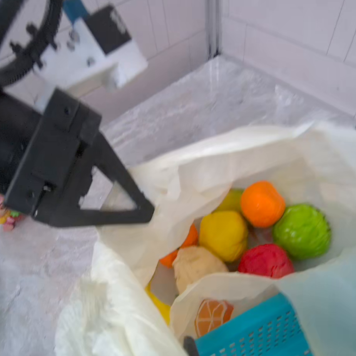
Edge to edge, the orange fruit seen at column 262, row 202 spans 4.1cm.
Measured from the camera, the green fruit seen at column 302, row 231 is 25.7cm away.
